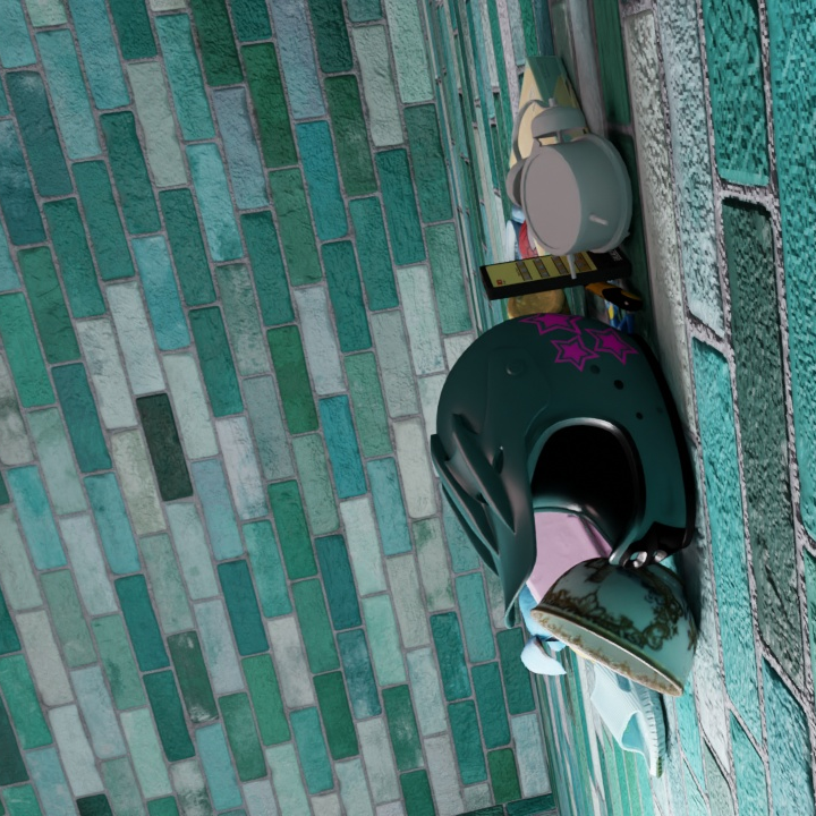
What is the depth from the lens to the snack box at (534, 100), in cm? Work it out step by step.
Edges: (542, 55), (519, 208)
Physical span parallel to the image plane: about 16.1 cm
Span in pixels = sqrt((542 - 519)^2 + (208 - 55)^2) = 155 px
Focal length: about 1040 px
Distance from the camera = focal length * physical span / span in pixels = 1040 * 16.1 / 155 = 108.0 cm
